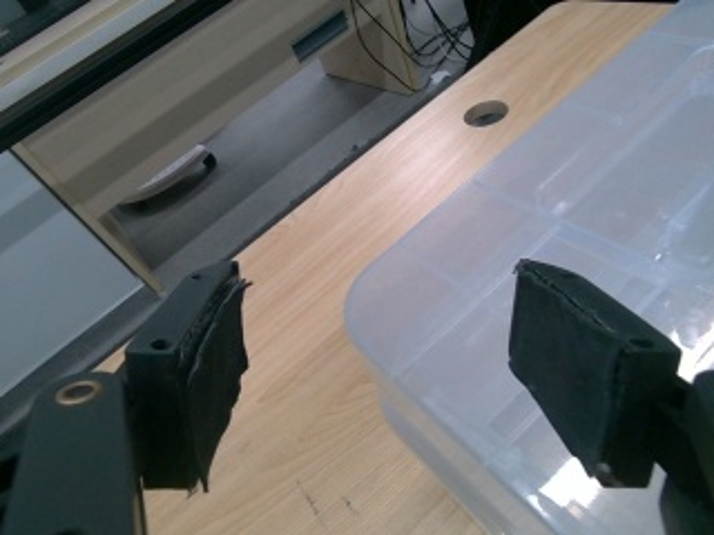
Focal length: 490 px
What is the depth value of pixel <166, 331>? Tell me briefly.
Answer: I'd estimate 7 cm.
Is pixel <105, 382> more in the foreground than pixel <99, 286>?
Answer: Yes
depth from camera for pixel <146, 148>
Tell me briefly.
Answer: It's about 133 cm away.
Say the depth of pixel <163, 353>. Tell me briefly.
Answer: The camera is 7 cm from pixel <163, 353>.
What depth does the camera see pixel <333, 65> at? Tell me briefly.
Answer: About 207 cm from the camera.
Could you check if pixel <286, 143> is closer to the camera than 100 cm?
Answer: No
